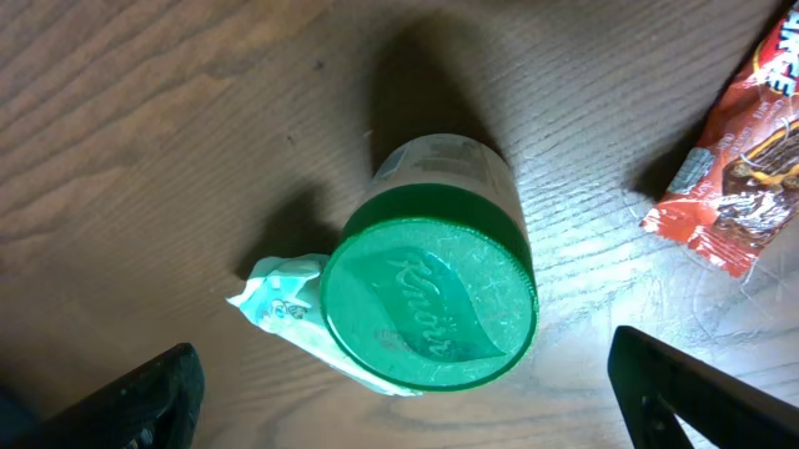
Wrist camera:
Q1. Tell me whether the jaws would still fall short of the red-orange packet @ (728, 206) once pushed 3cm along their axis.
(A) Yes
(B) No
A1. A

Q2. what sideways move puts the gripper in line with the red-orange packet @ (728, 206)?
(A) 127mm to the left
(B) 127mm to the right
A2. B

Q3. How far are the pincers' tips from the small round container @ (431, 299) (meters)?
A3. 0.025m

